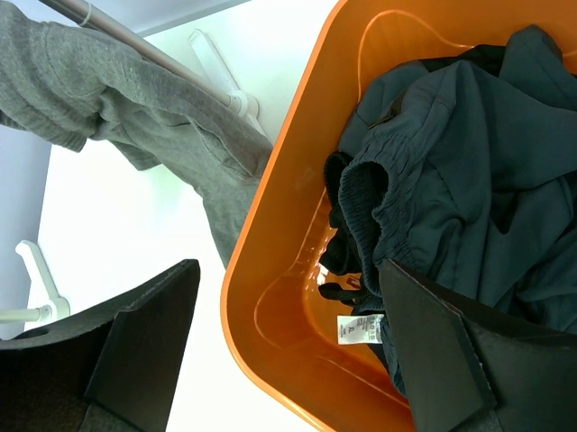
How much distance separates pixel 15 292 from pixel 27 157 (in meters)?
0.294

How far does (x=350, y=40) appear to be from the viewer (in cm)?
34.0

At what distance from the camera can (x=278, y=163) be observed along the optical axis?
321 mm

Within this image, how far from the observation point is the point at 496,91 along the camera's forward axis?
0.292m

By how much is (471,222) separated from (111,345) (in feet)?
0.845

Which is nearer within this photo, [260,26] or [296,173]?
[296,173]

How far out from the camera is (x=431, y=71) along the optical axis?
33.0 cm

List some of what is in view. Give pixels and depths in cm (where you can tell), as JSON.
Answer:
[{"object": "table", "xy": [117, 216], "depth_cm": 64.8}, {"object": "basket", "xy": [261, 270], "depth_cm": 35.5}, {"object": "black shorts", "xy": [341, 248]}]

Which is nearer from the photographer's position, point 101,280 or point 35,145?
point 101,280

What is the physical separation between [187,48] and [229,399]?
58.8cm

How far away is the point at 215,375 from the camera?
50.4 cm

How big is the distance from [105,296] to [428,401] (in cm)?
65.6

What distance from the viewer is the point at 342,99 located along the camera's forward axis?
0.373 metres

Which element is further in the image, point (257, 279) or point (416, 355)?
point (257, 279)

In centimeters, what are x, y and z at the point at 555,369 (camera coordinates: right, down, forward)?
(3.9, 2.2, 5.1)

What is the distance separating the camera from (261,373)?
297 mm

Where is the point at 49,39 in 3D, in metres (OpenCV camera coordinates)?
(-0.209, -0.155, 0.300)

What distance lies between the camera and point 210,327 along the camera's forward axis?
0.521 m
